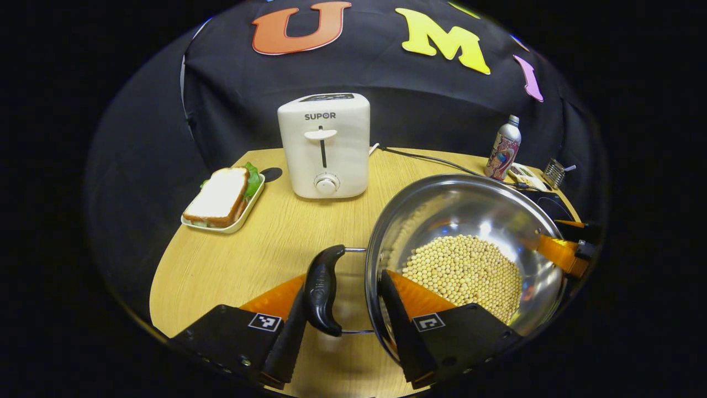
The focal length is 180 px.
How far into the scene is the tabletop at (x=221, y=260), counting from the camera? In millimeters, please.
It's roughly 165 mm from the lens.

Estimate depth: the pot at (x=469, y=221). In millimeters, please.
189 mm.

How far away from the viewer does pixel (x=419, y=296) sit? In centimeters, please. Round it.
Estimated at 9 cm.

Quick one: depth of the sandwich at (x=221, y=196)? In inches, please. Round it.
Maybe 8 in.

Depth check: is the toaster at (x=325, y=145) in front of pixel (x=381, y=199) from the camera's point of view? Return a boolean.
True

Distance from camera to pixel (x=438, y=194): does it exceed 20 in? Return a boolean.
False

